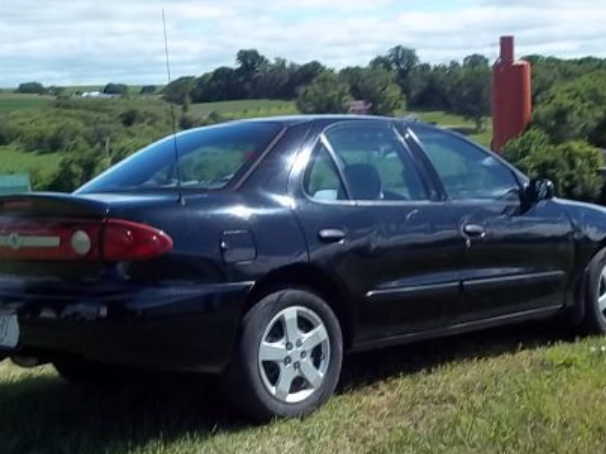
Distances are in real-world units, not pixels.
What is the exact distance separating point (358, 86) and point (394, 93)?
2.82m

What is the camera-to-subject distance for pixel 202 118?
23.8ft

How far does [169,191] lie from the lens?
546cm

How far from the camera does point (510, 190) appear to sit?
6.62 metres

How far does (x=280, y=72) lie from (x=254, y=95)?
5.56 feet

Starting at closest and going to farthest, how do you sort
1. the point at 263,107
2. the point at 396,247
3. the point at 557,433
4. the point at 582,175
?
1. the point at 557,433
2. the point at 396,247
3. the point at 263,107
4. the point at 582,175

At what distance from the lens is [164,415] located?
5.39m

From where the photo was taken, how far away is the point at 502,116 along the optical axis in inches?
2821

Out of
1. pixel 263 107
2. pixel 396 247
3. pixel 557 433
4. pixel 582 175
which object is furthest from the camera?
pixel 582 175

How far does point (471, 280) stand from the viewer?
613 centimetres

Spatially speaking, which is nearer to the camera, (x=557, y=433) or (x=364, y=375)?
(x=557, y=433)

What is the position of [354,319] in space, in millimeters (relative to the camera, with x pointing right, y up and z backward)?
(241, -436, -5573)

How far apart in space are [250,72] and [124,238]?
4.29 m

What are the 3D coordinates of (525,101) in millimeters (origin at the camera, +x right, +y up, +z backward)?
(14621, 8252, -77256)

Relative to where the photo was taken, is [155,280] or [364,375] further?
[364,375]

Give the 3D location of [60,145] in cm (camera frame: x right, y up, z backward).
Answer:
(-776, 263, -3819)

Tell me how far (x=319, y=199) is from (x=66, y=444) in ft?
5.21

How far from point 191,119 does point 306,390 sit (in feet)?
7.77

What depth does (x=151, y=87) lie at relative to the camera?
6580 mm

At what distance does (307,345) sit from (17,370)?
2.20 metres

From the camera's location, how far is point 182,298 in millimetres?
4872

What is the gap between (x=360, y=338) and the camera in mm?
5631

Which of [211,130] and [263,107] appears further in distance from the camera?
[263,107]
